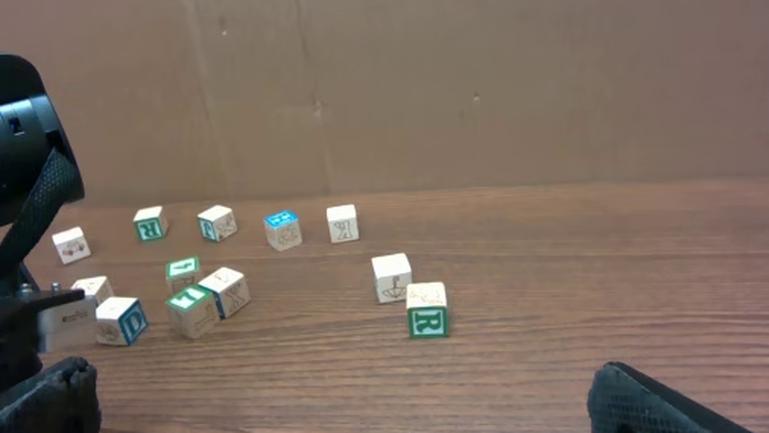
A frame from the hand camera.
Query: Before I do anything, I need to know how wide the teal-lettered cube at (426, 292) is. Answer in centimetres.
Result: 2.9 cm, roughly.
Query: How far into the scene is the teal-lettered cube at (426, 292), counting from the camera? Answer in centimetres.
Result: Close to 38.1 cm.
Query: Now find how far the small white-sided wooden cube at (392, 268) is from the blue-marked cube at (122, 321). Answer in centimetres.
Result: Roughly 23.2 cm in a straight line.
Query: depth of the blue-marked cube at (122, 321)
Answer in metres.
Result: The blue-marked cube at (122, 321) sits about 0.412 m away.
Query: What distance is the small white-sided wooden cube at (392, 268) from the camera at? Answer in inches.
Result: Close to 16.5 in.
